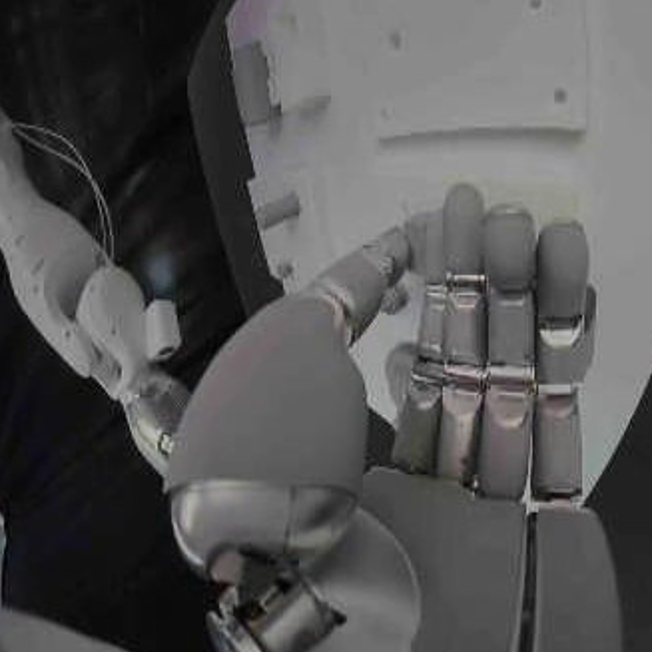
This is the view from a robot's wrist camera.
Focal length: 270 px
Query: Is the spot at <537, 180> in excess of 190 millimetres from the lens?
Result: no
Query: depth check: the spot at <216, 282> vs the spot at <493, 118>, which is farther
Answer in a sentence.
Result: The spot at <216, 282> is the more distant one.
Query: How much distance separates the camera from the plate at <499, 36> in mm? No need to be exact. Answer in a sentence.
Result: It's roughly 66 millimetres from the lens.
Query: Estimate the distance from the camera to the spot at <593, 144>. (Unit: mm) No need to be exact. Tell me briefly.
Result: About 57 millimetres.
